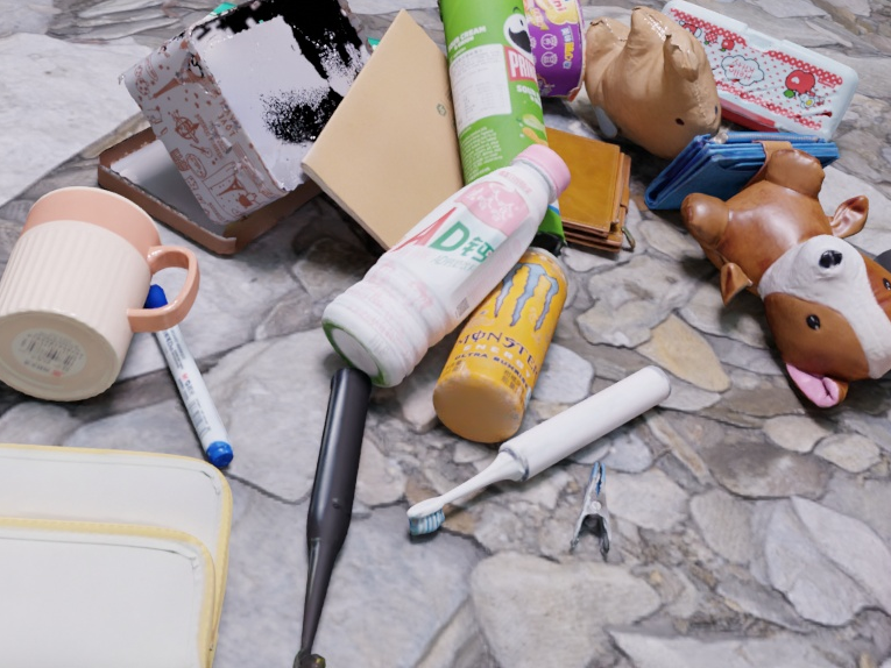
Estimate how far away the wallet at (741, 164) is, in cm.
90.2
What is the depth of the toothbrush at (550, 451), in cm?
66.8
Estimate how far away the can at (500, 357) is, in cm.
71.0
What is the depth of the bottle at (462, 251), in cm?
70.9
